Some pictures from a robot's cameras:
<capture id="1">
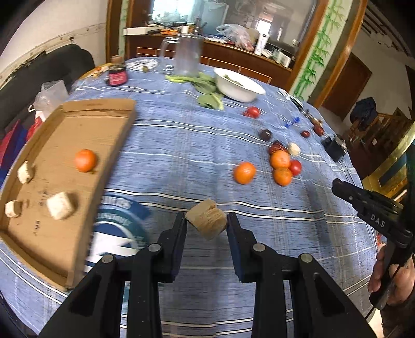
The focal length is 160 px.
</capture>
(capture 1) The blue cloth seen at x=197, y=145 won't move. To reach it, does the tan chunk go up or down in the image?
up

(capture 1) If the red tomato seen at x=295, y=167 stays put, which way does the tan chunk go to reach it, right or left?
right

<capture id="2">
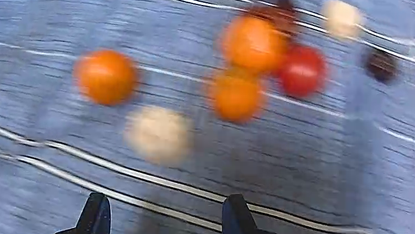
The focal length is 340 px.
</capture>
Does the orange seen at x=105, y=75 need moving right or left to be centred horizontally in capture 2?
right

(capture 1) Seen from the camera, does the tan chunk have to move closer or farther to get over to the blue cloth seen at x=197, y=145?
farther

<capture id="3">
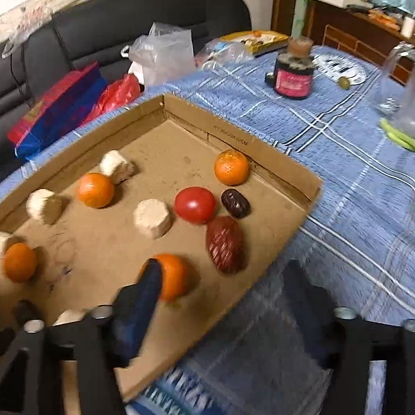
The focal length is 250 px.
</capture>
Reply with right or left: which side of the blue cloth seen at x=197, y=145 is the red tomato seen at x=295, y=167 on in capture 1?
right

